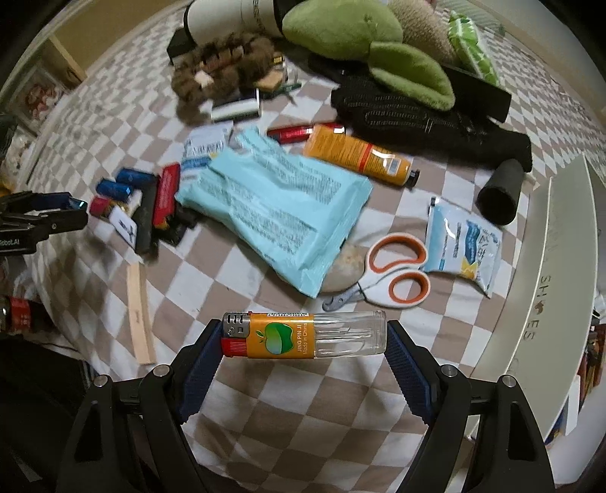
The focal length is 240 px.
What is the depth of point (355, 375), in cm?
18.6
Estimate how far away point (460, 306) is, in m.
0.188
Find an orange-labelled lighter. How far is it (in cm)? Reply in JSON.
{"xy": [303, 335], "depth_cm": 10.3}
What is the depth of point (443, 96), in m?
0.173
